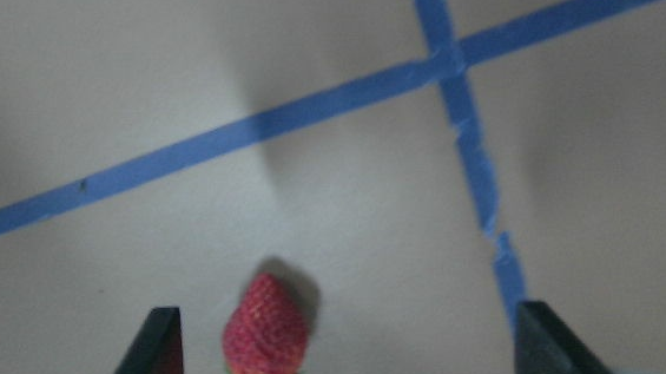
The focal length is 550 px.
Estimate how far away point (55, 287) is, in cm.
23.1
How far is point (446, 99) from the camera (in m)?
0.197
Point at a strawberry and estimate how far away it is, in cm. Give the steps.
Pixel: (266, 329)
Endpoints: (224, 332), (307, 332)
Size in the image = 307 - 224 = 83 px
Real size ~ 3.4 cm
Depth = focal length * real size / size in the image = 550 * 3.4 / 83 = 22.5 cm
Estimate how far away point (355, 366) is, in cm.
22.7
